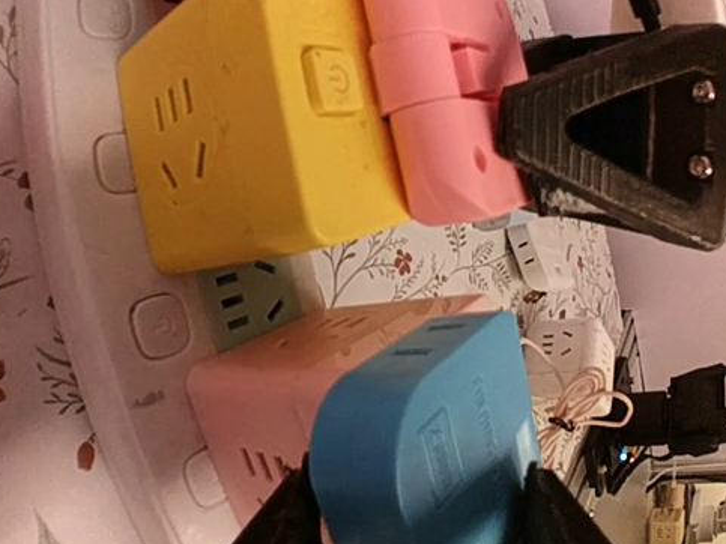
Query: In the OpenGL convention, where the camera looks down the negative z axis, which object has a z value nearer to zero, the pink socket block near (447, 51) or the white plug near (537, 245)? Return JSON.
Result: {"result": "the pink socket block"}
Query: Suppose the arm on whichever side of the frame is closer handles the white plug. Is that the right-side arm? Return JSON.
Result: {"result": "yes"}
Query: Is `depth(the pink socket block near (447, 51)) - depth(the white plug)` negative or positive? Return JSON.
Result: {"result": "negative"}
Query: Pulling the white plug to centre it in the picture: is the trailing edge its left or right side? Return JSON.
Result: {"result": "right"}
